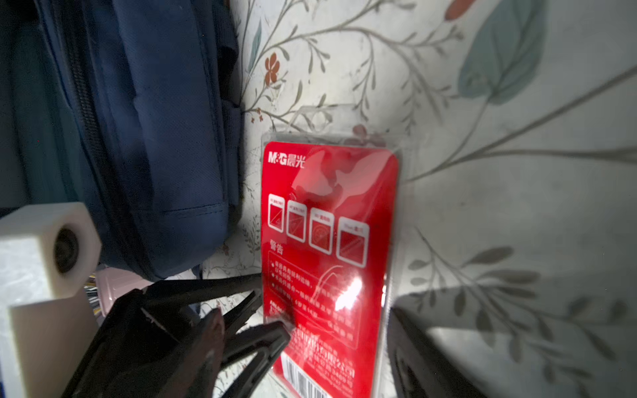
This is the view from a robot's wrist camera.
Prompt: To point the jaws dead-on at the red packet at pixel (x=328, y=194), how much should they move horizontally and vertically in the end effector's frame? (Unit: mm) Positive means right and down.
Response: [+11, -42]

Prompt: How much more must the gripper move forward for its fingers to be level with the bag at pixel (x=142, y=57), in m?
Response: 0.066

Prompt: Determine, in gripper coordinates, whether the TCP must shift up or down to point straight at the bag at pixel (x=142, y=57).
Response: up

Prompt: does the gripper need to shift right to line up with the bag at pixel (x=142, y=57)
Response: No.

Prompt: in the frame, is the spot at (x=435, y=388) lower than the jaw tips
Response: Yes.

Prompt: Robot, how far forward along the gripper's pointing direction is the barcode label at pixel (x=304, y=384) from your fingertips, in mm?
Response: 11

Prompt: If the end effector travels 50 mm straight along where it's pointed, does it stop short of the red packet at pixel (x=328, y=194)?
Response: No.

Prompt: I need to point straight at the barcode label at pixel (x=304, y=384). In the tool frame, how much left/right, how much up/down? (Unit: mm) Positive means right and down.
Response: [-1, +70]

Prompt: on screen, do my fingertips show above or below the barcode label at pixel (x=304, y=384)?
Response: Above.

